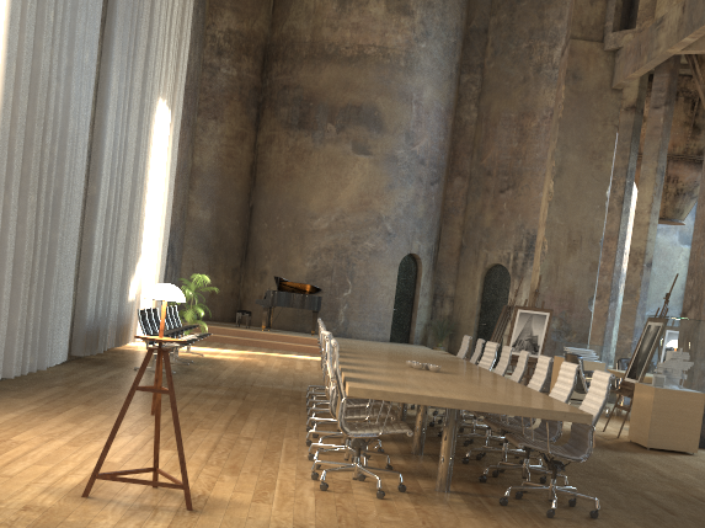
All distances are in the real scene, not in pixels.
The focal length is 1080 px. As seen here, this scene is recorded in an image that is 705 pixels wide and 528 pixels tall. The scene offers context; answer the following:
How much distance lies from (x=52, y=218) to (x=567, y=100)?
11096 millimetres

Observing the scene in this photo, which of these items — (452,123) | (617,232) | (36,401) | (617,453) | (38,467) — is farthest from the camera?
(452,123)

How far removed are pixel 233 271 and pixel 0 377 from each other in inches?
670

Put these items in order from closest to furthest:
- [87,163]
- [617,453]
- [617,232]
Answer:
[617,453], [87,163], [617,232]

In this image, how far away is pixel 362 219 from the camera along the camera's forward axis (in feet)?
87.4

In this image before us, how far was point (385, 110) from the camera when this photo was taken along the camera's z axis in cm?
2677

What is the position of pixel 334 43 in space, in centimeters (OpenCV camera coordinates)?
(-45, -527, 2683)

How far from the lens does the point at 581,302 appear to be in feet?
66.4

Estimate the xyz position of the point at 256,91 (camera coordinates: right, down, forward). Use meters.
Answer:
(-2.45, -4.34, 28.11)

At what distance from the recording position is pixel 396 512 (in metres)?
6.80

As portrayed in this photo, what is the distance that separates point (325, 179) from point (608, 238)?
7.89 meters

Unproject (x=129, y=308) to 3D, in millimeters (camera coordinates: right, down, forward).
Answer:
(-3779, 756, 18302)

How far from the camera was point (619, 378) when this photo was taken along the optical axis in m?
17.2

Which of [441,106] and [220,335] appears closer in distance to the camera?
[220,335]

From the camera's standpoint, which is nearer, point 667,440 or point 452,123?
point 667,440

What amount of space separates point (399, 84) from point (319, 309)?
233 inches

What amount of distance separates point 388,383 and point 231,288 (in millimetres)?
20511

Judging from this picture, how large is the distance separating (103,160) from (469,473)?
26.9 ft

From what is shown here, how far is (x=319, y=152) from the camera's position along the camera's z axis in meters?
26.8

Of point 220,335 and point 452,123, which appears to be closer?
point 220,335

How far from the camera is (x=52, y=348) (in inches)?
512

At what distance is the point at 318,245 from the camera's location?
26624mm

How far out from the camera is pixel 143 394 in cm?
1183
